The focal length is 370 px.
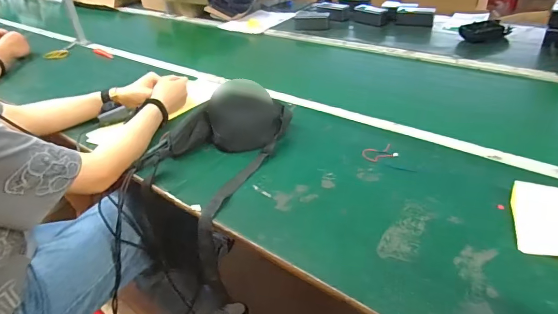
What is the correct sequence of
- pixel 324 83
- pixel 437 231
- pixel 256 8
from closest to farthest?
pixel 437 231, pixel 324 83, pixel 256 8

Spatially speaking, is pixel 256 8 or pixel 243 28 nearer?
pixel 243 28

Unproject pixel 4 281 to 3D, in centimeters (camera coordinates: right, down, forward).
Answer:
(-47.5, 21.5, 64.7)

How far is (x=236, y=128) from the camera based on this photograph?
0.780 metres

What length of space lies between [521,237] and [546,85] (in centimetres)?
85.8

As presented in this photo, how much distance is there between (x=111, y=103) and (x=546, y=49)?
1.226m

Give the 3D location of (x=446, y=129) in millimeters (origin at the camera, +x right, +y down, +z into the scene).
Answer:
(655, -109, 1469)

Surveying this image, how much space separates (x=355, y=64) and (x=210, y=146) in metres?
0.862

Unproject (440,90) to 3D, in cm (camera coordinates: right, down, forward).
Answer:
(60.7, -25.0, 140.9)

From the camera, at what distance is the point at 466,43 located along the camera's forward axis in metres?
1.215

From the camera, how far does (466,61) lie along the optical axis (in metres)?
1.073

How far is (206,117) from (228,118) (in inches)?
1.95

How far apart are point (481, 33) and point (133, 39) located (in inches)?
68.65

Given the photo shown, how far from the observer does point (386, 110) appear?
5.026 feet

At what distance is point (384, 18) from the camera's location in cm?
143.9

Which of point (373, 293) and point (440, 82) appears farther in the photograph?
point (440, 82)

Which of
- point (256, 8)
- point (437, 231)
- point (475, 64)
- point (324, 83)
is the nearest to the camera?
point (437, 231)

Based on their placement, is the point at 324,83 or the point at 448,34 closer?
the point at 448,34

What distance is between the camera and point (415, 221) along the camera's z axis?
0.574 meters

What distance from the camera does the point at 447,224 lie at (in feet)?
1.870

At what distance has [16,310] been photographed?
0.659 m

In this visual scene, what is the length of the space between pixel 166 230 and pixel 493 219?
0.824 meters

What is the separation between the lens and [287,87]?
162.0 cm
